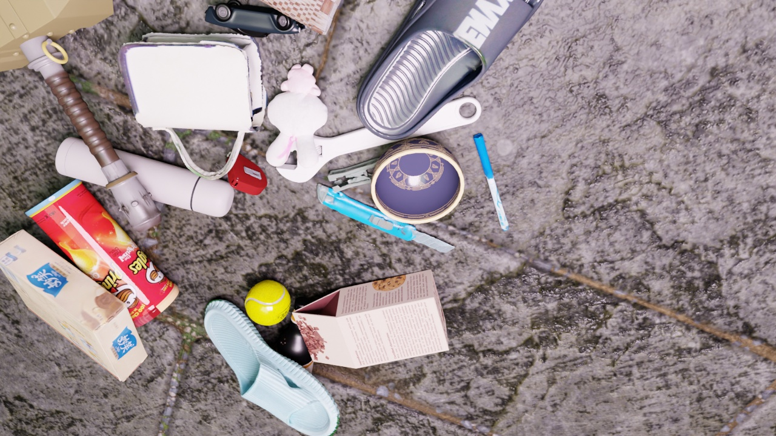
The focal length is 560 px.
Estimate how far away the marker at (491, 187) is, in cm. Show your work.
Opposite edges: (477, 133), (505, 230)
True span parallel to the image plane ≈ 13.1 cm
Apparent span = √((505 − 477)² + (230 − 133)²) = 101 px
Distance from the camera = focal length × true span / apparent span = 560 × 13.1 / 101 = 72.6 cm
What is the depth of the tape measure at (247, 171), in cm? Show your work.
Opposite edges: (232, 167), (264, 189)
True span parallel to the image plane ≈ 5.1 cm
Apparent span = √((264 − 232)² + (189 − 167)²) = 39 px
Distance from the camera = focal length × true span / apparent span = 560 × 5.1 / 39 = 73.2 cm
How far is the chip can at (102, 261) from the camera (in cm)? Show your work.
Opposite edges: (51, 195), (164, 310)
True span parallel to the image plane ≈ 22.9 cm
Apparent span = √((164 − 51)² + (310 − 195)²) = 161 px
Distance from the camera = focal length × true span / apparent span = 560 × 22.9 / 161 = 79.7 cm
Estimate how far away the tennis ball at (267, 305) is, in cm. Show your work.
Opposite edges: (267, 279), (267, 326)
True span parallel to the image plane ≈ 6.8 cm
Apparent span = 326 − 279 = 47 px
Distance from the camera = focal length × true span / apparent span = 560 × 6.8 / 47 = 81.0 cm
